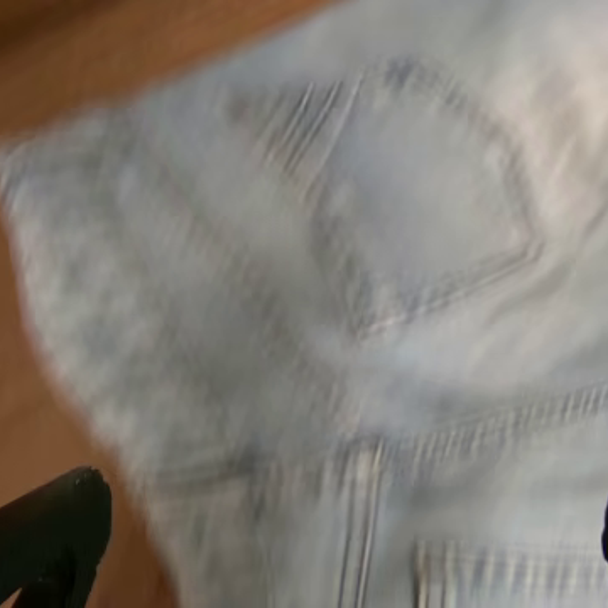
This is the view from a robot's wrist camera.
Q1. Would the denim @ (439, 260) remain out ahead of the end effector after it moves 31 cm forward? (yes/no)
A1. No

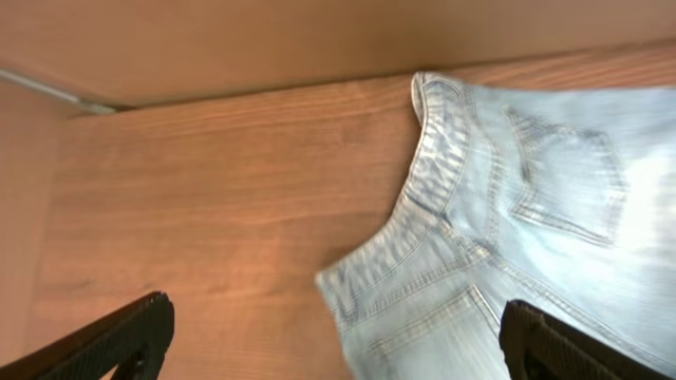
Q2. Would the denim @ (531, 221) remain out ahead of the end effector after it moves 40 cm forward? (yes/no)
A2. No

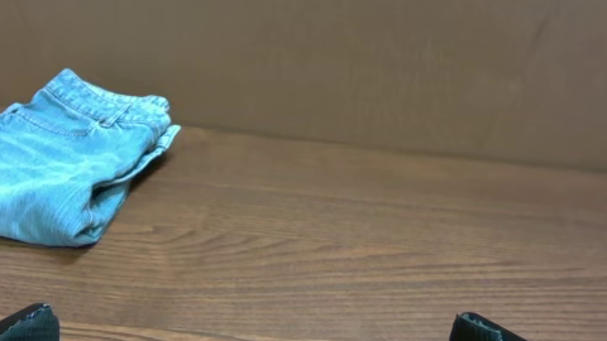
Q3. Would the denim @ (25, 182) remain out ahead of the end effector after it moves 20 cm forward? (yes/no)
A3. Yes

